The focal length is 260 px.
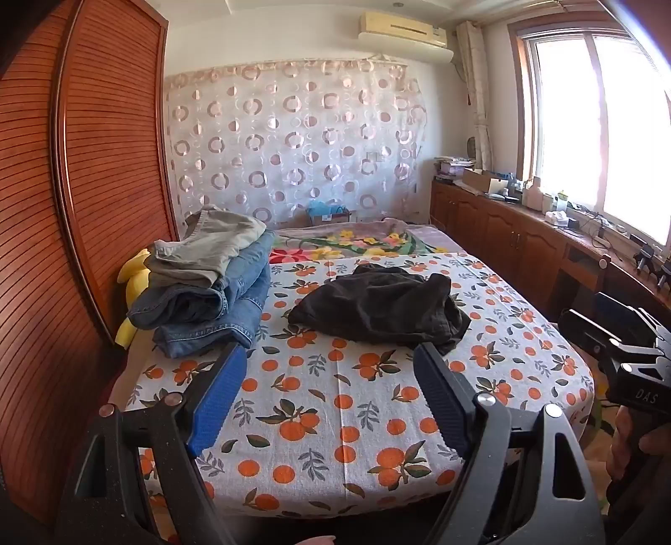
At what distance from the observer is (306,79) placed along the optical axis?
1.597 metres

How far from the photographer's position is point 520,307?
0.401m

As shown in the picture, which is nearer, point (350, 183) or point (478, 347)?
point (478, 347)

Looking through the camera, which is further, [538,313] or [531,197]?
[531,197]

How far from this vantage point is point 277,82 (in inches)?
61.87

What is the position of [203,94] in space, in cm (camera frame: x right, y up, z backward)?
(-101.0, 150.9, -149.8)

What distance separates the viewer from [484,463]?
4.4 centimetres

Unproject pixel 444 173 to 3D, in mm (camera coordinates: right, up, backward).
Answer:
(1035, 975, -2019)

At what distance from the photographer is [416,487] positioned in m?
0.173

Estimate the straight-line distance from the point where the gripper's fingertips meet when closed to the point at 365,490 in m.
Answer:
0.160

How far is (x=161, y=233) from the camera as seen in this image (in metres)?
1.040

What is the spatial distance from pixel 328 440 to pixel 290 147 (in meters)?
2.082

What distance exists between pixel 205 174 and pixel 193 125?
1.462 ft

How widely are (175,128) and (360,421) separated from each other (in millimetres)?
2334

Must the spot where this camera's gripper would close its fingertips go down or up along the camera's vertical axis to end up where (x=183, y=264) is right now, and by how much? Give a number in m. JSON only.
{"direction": "up", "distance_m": 0.057}

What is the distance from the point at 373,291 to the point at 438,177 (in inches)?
86.19

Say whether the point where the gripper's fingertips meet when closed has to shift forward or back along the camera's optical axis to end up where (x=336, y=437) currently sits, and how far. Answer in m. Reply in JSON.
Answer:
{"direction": "forward", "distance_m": 0.096}

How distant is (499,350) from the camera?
1.034ft

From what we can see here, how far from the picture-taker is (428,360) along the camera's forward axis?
3.77 inches

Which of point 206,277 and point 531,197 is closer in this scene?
point 206,277

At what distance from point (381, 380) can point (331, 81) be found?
7.205 feet

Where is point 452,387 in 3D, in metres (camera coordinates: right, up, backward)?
(0.042, -0.036, -0.077)

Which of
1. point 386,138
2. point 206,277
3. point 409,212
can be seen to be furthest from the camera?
point 409,212

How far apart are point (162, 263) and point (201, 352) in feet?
0.447

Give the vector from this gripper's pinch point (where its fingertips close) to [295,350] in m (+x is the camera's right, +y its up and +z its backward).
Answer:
(-0.045, -0.057, -0.208)

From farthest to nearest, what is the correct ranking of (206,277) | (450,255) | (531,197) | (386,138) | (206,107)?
(386,138), (206,107), (531,197), (450,255), (206,277)

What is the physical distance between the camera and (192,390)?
7.5 centimetres
